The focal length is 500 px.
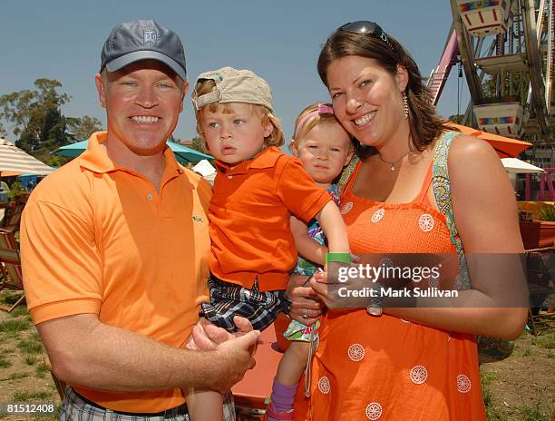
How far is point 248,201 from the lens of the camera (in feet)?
7.52

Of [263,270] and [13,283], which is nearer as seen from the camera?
[263,270]

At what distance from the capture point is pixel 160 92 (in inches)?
84.1

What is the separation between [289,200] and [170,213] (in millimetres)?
544

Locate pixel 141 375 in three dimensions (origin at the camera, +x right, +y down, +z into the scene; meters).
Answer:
(-0.47, 0.56, 1.71)

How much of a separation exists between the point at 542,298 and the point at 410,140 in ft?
21.0

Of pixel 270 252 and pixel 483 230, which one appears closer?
pixel 483 230

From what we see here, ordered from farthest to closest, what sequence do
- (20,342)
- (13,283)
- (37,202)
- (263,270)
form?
(13,283)
(20,342)
(263,270)
(37,202)

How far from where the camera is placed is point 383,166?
2.34 meters

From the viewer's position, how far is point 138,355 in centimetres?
171

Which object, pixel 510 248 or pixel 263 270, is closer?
pixel 510 248

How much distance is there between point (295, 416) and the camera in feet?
7.80

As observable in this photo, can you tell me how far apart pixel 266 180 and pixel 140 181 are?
573 millimetres

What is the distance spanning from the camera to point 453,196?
1892 mm

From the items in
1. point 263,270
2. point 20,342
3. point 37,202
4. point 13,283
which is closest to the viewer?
point 37,202

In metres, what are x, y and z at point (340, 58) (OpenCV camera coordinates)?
(0.28, -0.67, 2.18)

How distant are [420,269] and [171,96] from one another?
1262 millimetres

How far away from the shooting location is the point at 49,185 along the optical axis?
1809 mm

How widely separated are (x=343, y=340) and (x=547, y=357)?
6.07m

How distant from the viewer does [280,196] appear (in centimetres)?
229

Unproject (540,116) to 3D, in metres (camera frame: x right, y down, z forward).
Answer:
(16.31, -5.83, 30.88)

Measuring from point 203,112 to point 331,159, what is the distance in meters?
0.69

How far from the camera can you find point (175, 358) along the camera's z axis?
1.76 meters
